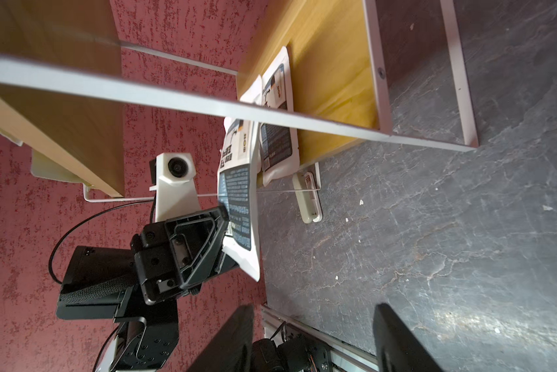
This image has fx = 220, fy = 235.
- hand lateral shift for the pale oblong case at (307, 196): left 0.8 cm
- hand lateral shift for the grey-blue bag at (237, 189): left 5.3 cm
- jaw tips to the pale oblong case at (307, 196) forward along the tool axis: 34.8 cm
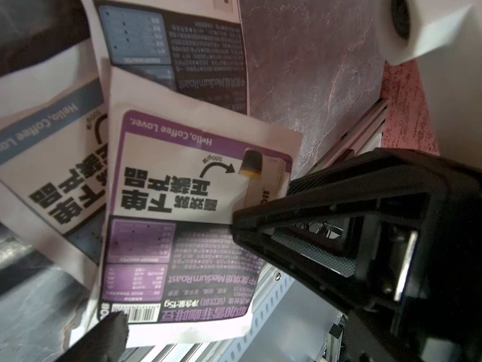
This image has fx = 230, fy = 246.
- hand lateral shift for the purple bag at (176, 219): left 2.8 cm
- hand lateral shift for the grey-blue bag at (34, 157): left 7.5 cm
- jaw tips to the purple bag at (176, 219) forward along the tool axis: 2.8 cm
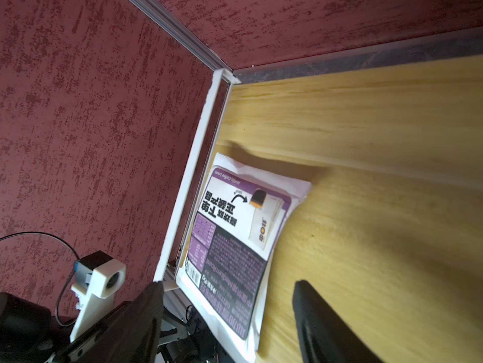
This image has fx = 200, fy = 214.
- hand lateral shift for the bagged coffee beans at (237, 239): right 0.8 cm
- jaw tips to the bagged coffee beans at (237, 239) forward along the tool axis: 5.3 cm
